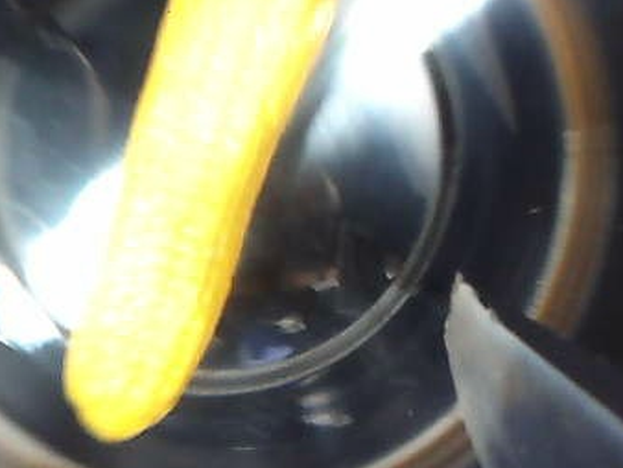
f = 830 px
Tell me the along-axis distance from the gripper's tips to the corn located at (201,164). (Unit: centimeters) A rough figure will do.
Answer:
5 centimeters.
